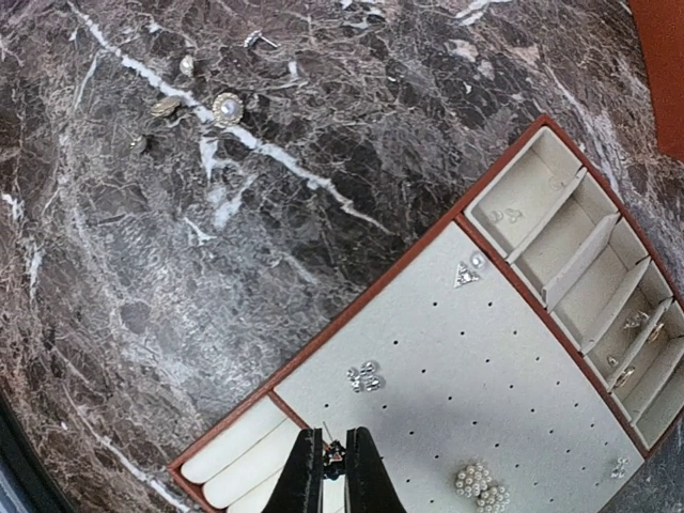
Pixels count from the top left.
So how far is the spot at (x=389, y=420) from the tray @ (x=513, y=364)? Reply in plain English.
That's roughly 4.9 centimeters.
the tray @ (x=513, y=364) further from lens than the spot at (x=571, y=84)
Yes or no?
no
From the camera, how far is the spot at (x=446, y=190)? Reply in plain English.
It's about 14.6 centimeters away.
